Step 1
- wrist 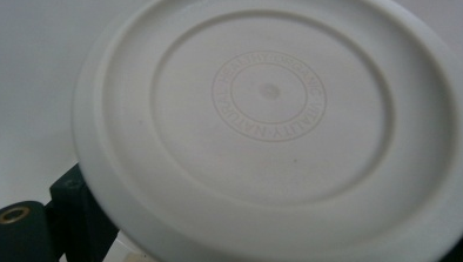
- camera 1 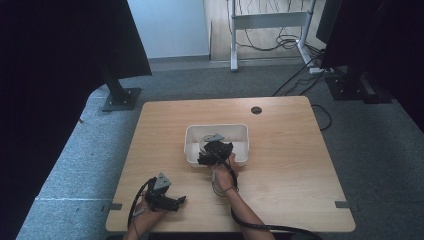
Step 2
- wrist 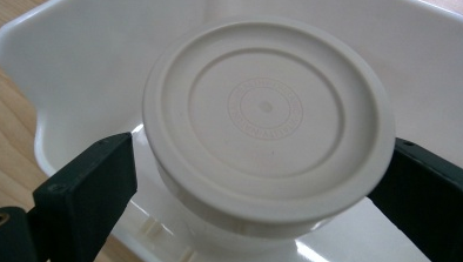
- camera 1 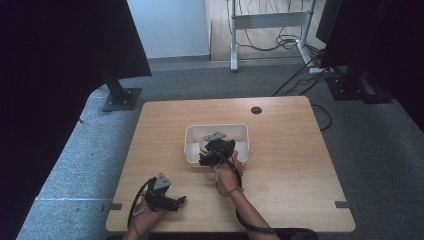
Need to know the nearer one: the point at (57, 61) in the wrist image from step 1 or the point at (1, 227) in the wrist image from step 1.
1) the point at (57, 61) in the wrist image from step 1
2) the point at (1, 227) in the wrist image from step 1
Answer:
2
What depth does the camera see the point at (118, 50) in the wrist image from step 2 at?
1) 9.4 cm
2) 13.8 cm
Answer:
2
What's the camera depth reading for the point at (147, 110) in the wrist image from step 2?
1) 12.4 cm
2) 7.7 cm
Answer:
2
